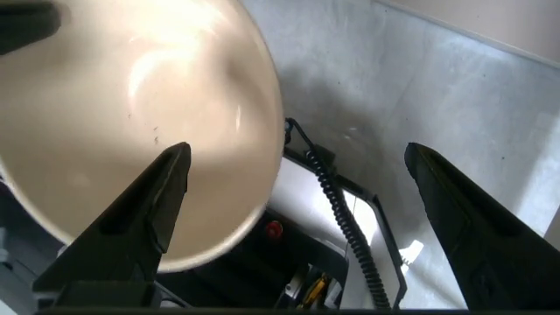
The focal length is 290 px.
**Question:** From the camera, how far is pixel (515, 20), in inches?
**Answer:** It's about 16.5 in away.

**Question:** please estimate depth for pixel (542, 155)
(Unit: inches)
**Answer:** 20.6 in or so.

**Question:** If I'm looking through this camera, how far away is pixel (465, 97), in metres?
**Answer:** It's 0.551 m away.

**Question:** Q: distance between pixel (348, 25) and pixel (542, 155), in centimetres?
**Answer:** It comes to 43.9 cm.

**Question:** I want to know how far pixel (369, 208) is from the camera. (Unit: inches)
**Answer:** The depth is 15.2 in.

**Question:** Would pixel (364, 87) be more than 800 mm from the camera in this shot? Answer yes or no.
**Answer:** no

